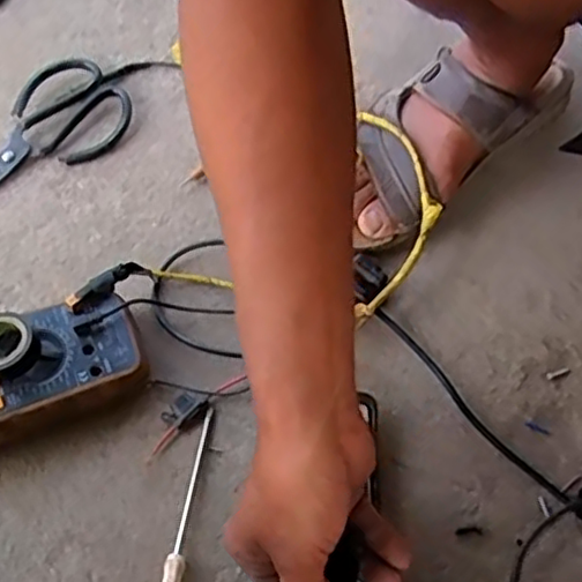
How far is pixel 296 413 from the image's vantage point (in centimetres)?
36.5

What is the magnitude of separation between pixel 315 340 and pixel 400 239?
0.824 feet

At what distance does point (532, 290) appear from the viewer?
1.979 feet

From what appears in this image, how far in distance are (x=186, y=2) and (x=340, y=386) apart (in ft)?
0.70

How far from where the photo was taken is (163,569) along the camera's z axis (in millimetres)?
489

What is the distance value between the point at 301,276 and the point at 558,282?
314 mm

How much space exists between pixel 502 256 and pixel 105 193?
35.9cm

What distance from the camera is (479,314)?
597 mm

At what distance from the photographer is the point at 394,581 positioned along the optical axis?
1.251 feet

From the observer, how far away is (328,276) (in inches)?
15.16

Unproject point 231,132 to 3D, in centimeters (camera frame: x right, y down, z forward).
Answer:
(-3.1, -8.1, 37.9)

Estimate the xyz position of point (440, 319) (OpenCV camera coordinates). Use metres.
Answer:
(0.121, 0.024, 0.592)

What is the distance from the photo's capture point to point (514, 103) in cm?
59.2

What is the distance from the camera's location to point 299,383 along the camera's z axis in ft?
1.21

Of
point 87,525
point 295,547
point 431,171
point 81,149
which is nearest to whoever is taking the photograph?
point 295,547

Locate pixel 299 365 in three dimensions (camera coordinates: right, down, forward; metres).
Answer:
(0.004, 0.039, 0.370)

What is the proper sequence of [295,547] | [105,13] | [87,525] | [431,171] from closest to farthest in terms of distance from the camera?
[295,547] < [87,525] < [431,171] < [105,13]

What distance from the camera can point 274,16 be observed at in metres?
0.37

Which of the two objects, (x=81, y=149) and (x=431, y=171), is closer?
(x=431, y=171)

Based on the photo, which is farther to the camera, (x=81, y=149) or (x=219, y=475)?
(x=81, y=149)

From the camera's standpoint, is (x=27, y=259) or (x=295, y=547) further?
(x=27, y=259)

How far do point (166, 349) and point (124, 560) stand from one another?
175 millimetres

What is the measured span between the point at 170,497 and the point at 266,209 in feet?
0.85
